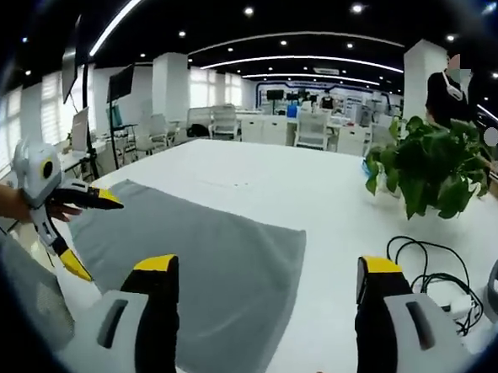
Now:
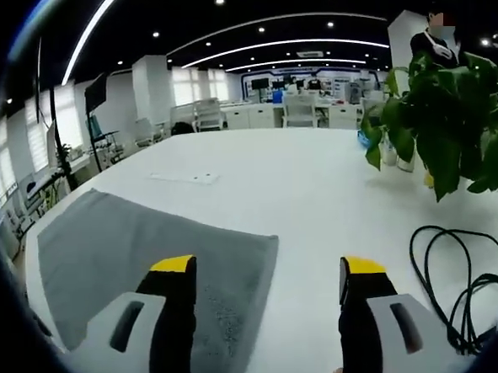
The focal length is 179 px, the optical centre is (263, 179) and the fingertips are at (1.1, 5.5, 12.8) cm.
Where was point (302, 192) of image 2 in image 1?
[318, 205]
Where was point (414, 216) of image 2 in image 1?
[394, 229]
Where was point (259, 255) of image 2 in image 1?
[293, 243]
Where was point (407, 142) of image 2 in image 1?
[395, 178]
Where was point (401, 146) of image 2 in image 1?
[390, 181]
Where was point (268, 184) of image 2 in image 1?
[294, 197]
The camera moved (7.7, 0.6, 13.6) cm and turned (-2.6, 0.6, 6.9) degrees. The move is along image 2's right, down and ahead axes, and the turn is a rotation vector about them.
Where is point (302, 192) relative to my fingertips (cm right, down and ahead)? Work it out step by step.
In image 1: (318, 205)
Lens distortion: too large to triangulate
Depth ≈ 34.0 cm
Right of the camera = (x - centre x) * depth / focal length = (302 - 263) * 34.0 / 179 = 7.4 cm
Down from the camera = (y - centre y) * depth / focal length = (192 - 179) * 34.0 / 179 = 2.5 cm
From the fingertips = (right, down, depth) - fingertips = (7.4, 2.5, 34.0) - (1.1, 5.5, 12.8) = (6.3, -3.0, 21.2) cm
Would the fingertips close on that exact spot? no
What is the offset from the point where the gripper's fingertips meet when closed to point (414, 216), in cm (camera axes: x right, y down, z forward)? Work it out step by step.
In image 1: (394, 229)
Lens distortion: too large to triangulate
Depth ≈ 22.1 cm
Right of the camera ≈ 26.1 cm
Down from the camera ≈ 6.4 cm
From the fingertips = (right, down, depth) - fingertips = (26.1, 6.4, 22.1) - (1.1, 5.5, 12.8) = (25.0, 0.9, 9.3) cm
Would the fingertips close on that exact spot? no
